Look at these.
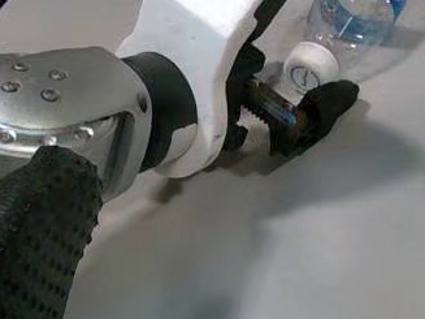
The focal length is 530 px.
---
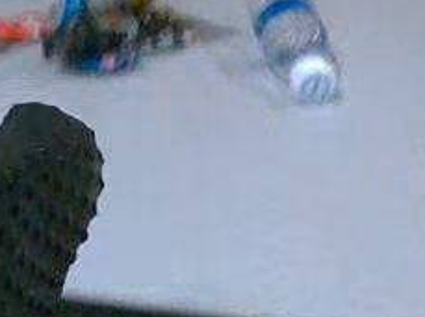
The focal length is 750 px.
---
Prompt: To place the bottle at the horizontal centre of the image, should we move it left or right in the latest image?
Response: left

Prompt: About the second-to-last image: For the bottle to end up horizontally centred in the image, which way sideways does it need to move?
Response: left

